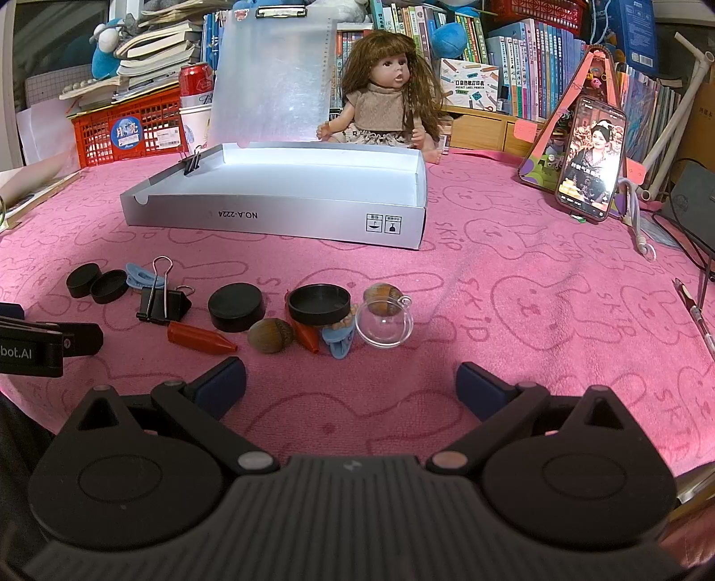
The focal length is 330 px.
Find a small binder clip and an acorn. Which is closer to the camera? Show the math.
Small binder clip: at (192, 163), depth: about 38.6 cm
Acorn: at (271, 335), depth: about 16.4 cm
Compare the depths: 16.4 < 38.6
Closer: acorn
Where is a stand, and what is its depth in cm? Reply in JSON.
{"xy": [554, 141], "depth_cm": 39.1}
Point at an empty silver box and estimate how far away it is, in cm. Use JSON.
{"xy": [277, 219], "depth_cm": 26.0}
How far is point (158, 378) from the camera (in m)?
0.148
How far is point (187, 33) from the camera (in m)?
0.452
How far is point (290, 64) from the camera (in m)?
0.507
